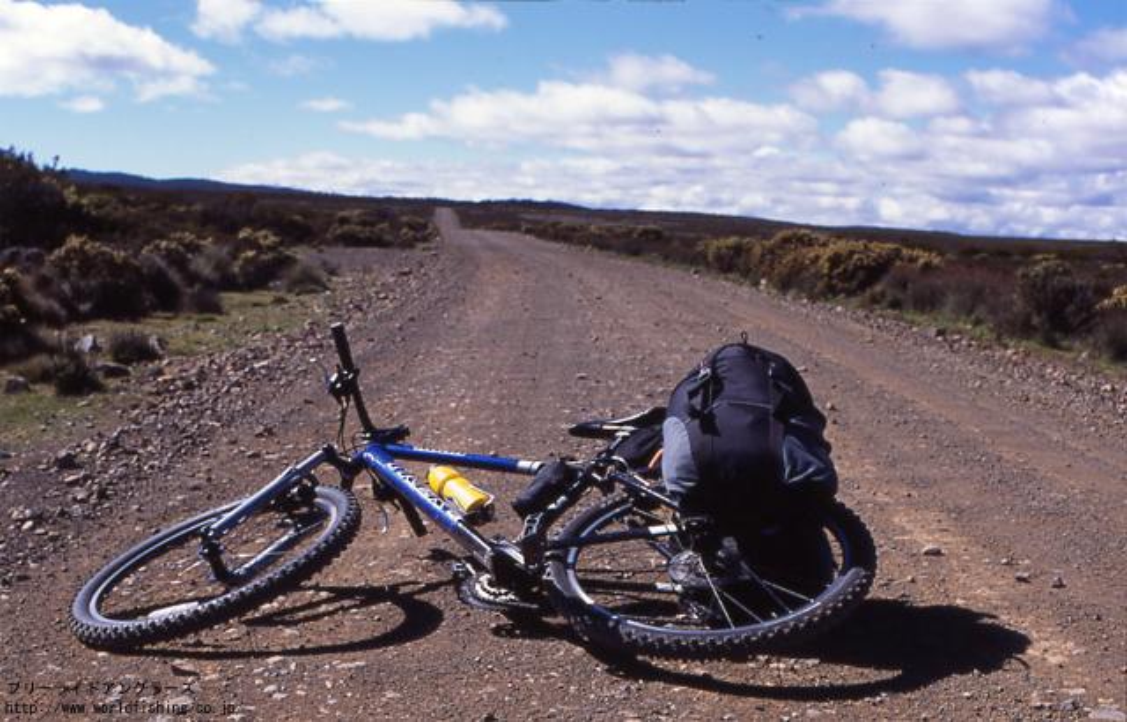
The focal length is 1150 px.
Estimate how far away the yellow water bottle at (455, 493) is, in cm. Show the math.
Opposite edges: (428, 469), (491, 515)
Actual size: about 31.6 cm
Apparent size = sqrt((491 - 428)^2 + (515 - 469)^2) = 78 px
Distance from the camera = focal length * actual size / apparent size = 1150 * 31.6 / 78 = 465.9 cm
